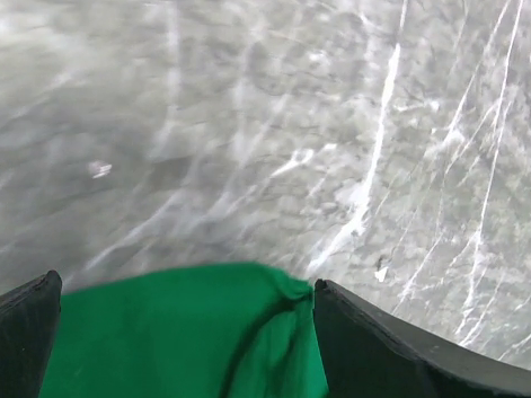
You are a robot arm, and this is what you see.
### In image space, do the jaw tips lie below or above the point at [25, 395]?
Above.

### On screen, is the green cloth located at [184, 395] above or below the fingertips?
Below.

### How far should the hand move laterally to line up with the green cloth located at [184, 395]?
0.003m left.

